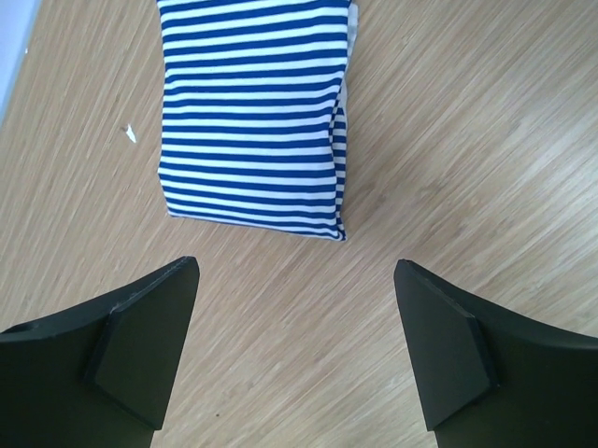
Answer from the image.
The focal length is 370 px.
Are my fingertips within 2 inches of the striped cloth near (x=254, y=119)? Yes or no?
=> No.
How far away along the pointing direction is the small white scrap near (x=129, y=130) from the gripper fingertips in inches? No need to be exact. Spell it out.
=> Nine inches.
Would lining up on the small white scrap near (x=129, y=130) mean heading right? Yes or no?
=> No.
